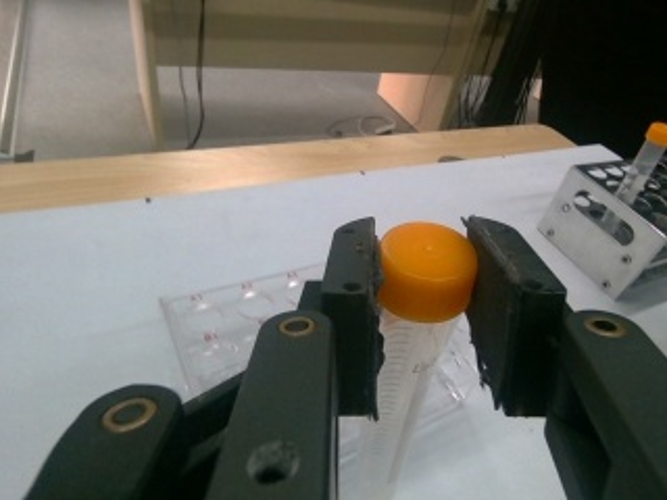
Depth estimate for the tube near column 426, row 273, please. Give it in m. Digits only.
0.097

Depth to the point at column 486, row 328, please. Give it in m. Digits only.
0.091

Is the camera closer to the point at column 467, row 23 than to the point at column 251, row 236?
No.

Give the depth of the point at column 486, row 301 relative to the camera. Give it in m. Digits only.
0.092

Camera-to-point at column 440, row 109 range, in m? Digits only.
1.904

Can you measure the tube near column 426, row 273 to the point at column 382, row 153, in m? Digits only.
0.456

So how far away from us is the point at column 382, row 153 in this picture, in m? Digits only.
0.535

